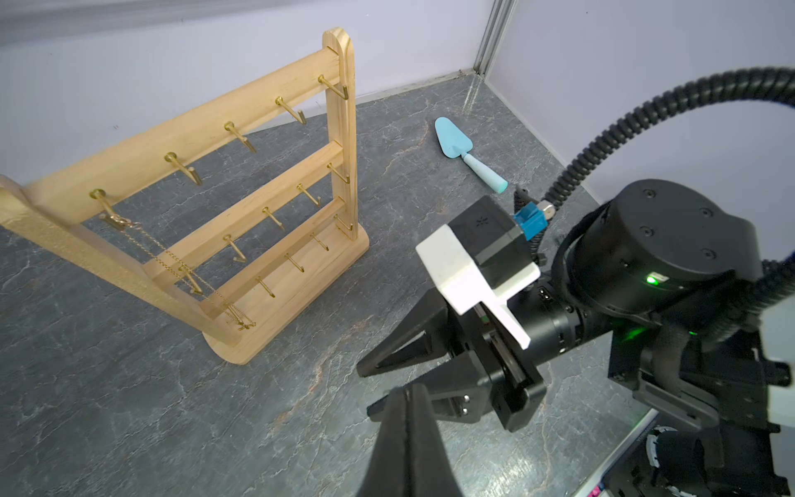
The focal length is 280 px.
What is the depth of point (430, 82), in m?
0.684
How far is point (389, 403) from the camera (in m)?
0.085
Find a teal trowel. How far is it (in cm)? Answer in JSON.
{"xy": [456, 145], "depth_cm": 57.8}
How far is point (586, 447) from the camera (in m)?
0.368
